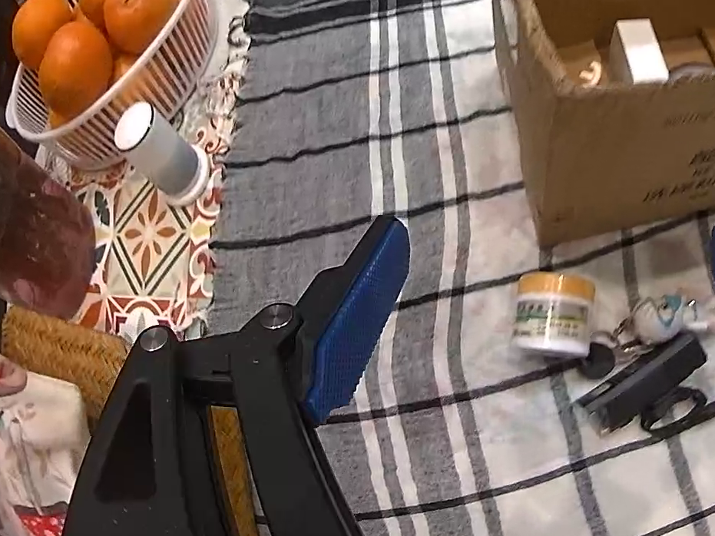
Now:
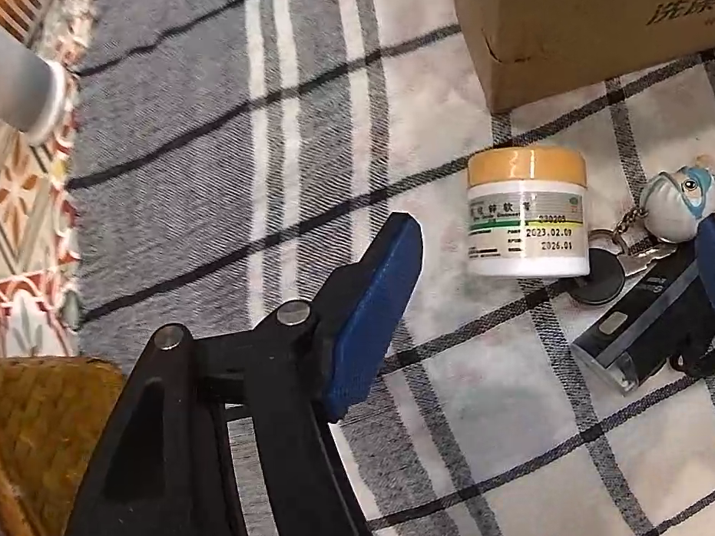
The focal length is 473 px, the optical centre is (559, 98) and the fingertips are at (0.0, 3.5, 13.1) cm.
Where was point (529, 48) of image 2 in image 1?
[563, 213]
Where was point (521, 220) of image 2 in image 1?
[548, 316]
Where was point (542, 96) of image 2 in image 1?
[575, 238]
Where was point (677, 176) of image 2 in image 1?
[658, 300]
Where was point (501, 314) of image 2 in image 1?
[529, 377]
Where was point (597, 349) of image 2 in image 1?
[586, 403]
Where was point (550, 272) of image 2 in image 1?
[561, 349]
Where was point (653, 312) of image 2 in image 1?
[628, 383]
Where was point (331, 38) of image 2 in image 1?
[433, 181]
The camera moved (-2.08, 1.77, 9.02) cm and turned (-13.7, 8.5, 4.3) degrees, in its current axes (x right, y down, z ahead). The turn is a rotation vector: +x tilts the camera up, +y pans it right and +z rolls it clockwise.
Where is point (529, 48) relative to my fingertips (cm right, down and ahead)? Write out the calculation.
Same point in image 1: (563, 213)
Lens distortion: too large to triangulate
Depth by eye ≈ 14.1 cm
Right of the camera = (x - centre x) · depth / focal length = (529 - 559) · 14.1 / 473 = -0.9 cm
Down from the camera = (y - centre y) · depth / focal length = (48 - 98) · 14.1 / 473 = -1.5 cm
From the fingertips = (right, down, depth) - fingertips = (-0.9, -1.5, 14.1) - (0.0, 3.5, 13.1) = (-0.9, -5.0, 1.0) cm
Would the fingertips close on that exact spot? no
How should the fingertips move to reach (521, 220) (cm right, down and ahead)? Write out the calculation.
Same point in image 1: (548, 316)
Lens distortion: noticeable, but triangulation still works here
Without the rotation = (548, 316) rotated by (13.7, -8.5, -4.3) degrees = (492, 195)
Shift in x = 492 - 521 = -29 px
Pixels from centre = 492 - 559 = -67 px
Depth = (focal length · move right - pixels from centre · move ahead) / shift = (473 · (-2.08) - (-67) · 9.02) / (-29) = (-983.84 - (-604.34)) / (-29) = -379.5 / (-29) = 13.1 cm
Right of the camera = (x - centre x) · depth / focal length = (521 - 559) · 13.1 / 473 = -1.1 cm
Down from the camera = (y - centre y) · depth / focal length = (220 - 98) · 13.1 / 473 = 3.4 cm
From the fingertips = (right, down, depth) - fingertips = (-1.1, 3.4, 13.1) - (0.0, 3.5, 13.1) = (-1.1, -0.1, 0.0) cm
Would the fingertips close on that exact spot? yes
